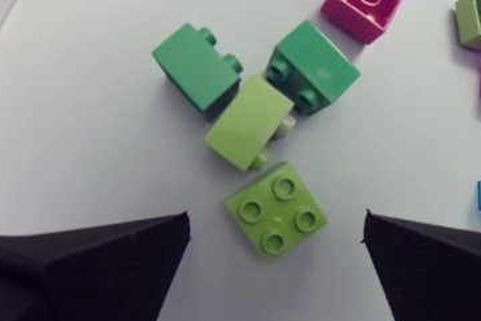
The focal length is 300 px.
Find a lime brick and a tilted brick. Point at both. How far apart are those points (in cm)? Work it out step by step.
Lime brick: pixel (277, 208), depth ≈ 12.0 cm
Tilted brick: pixel (250, 123), depth ≈ 10.8 cm
Gap across the image ≈ 3.5 cm
Depth gap = 12.0 − 10.8 = 1.2 cm
Straight-line distance = √(gap across the image² + depth gap²) = √(3.5² + 1.2²) = 3.7 cm
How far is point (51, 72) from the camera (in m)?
0.124
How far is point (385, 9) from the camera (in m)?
0.135
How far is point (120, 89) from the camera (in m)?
0.130
